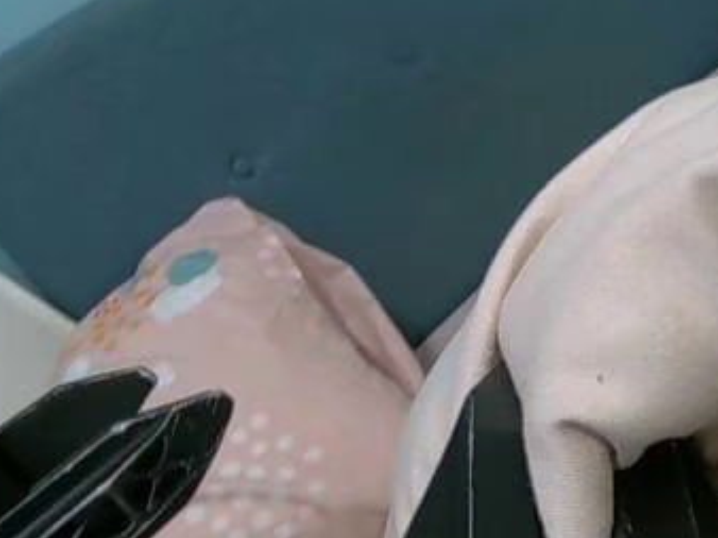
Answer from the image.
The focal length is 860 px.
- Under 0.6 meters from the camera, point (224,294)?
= No
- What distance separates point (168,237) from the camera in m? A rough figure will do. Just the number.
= 0.90
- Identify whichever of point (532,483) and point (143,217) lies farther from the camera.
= point (143,217)
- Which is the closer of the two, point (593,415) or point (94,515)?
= point (593,415)
